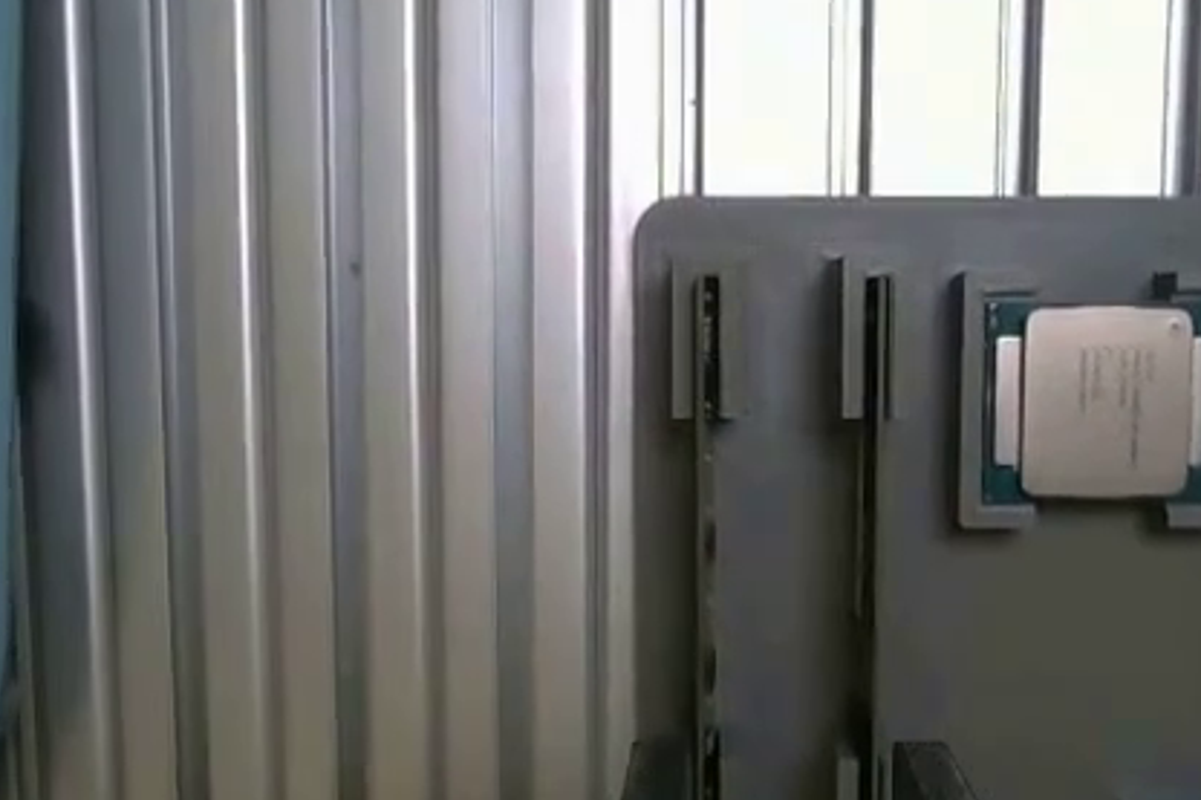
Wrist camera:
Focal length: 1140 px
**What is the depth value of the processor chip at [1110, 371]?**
9.8 inches

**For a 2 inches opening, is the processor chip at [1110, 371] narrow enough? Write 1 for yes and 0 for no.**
1

